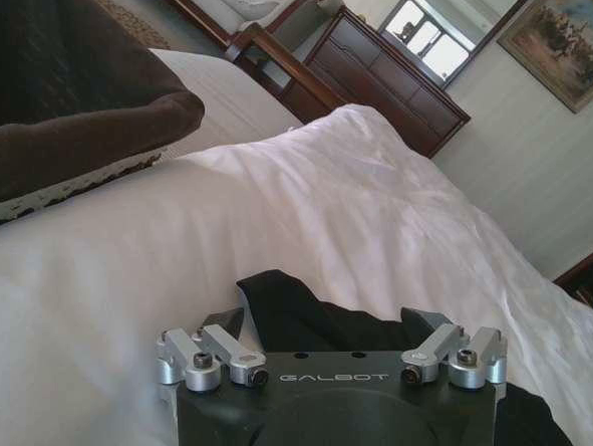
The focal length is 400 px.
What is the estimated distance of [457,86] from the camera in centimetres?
297.3

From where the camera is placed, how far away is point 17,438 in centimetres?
10.5

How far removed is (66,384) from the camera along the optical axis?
12.2cm

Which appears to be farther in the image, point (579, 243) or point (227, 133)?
point (579, 243)

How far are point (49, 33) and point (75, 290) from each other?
10.75 inches

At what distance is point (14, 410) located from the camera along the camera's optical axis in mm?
109

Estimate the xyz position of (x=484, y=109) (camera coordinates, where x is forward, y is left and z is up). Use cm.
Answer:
(298.0, -142.6, 85.8)

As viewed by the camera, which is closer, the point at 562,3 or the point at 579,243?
the point at 562,3

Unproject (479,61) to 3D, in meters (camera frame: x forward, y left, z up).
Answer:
(2.884, -1.343, 1.185)

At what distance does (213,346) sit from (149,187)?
13.0 centimetres

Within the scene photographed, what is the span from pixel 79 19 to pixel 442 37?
3.075 metres

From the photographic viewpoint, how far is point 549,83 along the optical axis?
2.813m

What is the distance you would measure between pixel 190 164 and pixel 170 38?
2.618 m

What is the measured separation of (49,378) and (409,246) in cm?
46.0

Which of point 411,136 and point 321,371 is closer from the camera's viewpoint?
point 321,371

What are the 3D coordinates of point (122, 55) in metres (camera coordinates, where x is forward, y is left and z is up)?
(0.311, 0.136, 0.131)

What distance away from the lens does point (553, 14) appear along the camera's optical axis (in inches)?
105.13

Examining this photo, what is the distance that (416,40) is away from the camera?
291.1 centimetres

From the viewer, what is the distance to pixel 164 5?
2971 mm

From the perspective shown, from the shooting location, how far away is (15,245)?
14.9cm

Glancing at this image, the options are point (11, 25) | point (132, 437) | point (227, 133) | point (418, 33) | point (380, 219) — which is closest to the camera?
point (132, 437)

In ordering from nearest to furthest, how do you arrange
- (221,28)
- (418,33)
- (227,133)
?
(227,133) < (221,28) < (418,33)

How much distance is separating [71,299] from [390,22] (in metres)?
3.222
